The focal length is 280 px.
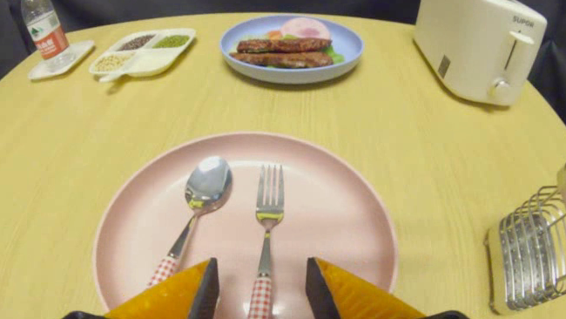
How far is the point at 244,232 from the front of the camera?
18.9 cm

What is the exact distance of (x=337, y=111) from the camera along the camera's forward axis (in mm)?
294

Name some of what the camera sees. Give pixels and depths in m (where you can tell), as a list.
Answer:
- pink plate (343, 215): 0.197 m
- round wooden table (37, 172): 0.220 m
- fork (264, 258): 0.172 m
- wire cutlery holder (555, 239)
- matching spoon (196, 210): 0.194 m

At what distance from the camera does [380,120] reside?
0.285 metres

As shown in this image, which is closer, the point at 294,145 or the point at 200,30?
the point at 294,145

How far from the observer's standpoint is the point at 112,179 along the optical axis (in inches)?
8.72

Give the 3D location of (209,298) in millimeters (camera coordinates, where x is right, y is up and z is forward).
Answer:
(-34, -76, 114)

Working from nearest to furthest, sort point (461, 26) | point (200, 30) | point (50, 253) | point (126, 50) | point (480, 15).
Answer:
point (50, 253), point (480, 15), point (461, 26), point (126, 50), point (200, 30)

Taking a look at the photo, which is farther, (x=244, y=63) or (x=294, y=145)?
(x=244, y=63)

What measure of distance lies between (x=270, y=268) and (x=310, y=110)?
19.2 cm

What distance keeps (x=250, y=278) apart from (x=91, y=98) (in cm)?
33.9

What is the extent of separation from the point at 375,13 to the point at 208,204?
2.099ft

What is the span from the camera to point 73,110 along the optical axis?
0.971 ft

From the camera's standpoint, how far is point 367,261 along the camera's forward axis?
16.9 centimetres

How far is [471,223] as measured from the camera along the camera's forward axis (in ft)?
0.633

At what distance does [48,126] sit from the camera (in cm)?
27.3

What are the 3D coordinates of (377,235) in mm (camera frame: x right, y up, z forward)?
(64, -59, 175)

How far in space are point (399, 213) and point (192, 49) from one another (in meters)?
0.401
